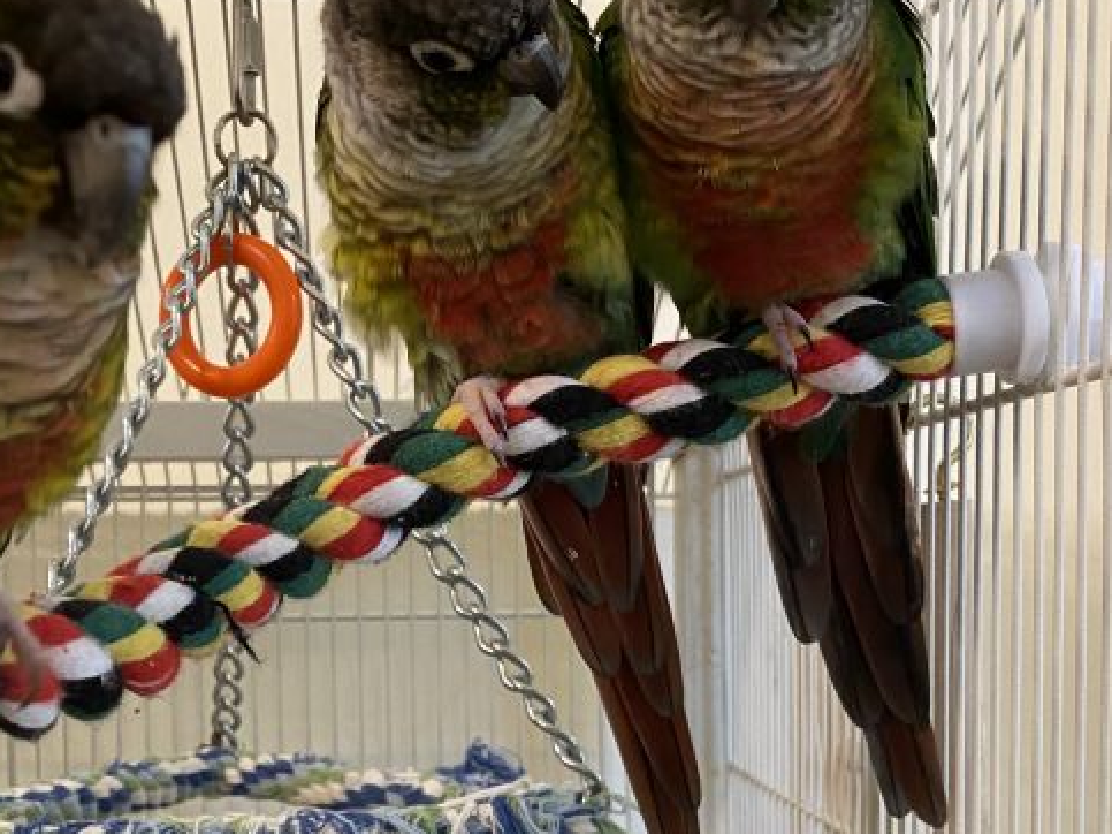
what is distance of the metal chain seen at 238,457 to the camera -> It's about 0.630 m away.
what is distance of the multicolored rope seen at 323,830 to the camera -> It's about 0.599 m away.
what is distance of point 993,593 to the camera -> It's about 0.495 m away.
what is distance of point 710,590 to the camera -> It's about 0.756 m away.
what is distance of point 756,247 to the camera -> It's about 0.521 m away.
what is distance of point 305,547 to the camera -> It's about 0.481 m away.
